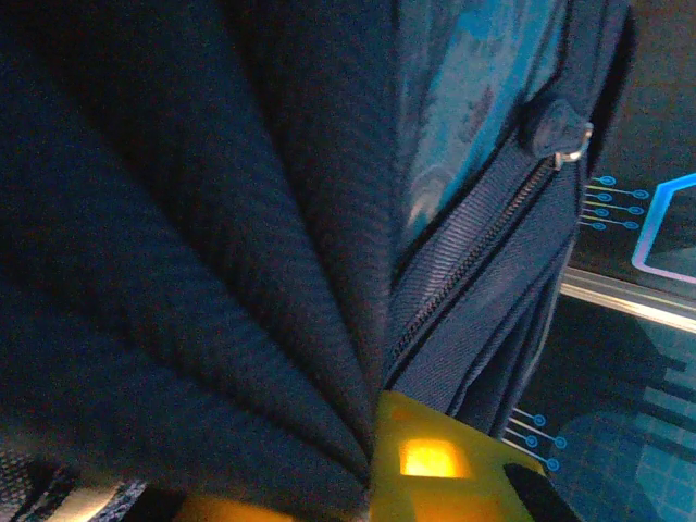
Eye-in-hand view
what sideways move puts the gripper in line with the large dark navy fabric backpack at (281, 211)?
0.011 meters left
